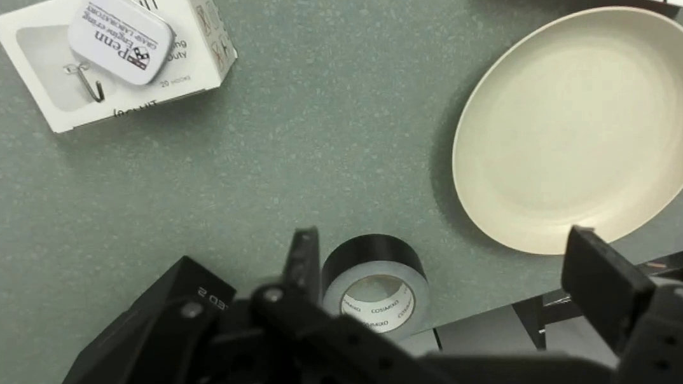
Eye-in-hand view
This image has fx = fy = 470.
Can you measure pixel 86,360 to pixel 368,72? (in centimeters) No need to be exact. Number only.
44
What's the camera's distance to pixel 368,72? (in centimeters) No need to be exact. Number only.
43
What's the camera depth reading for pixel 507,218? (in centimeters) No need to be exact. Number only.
50
